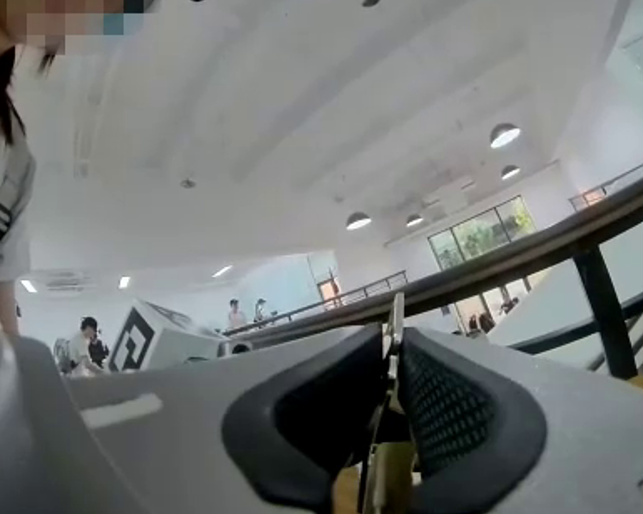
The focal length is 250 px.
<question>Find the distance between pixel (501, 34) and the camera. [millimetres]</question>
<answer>I'd estimate 2058 mm.</answer>
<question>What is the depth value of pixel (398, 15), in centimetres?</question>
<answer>Pixel (398, 15) sits about 199.1 cm away.</answer>
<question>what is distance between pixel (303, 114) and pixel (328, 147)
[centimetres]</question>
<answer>I get 92.8 cm.</answer>
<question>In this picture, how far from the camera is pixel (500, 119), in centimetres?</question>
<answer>Maybe 370.3 cm.</answer>
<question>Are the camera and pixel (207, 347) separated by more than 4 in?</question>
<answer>Yes</answer>
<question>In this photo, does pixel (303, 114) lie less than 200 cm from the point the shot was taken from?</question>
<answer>No</answer>
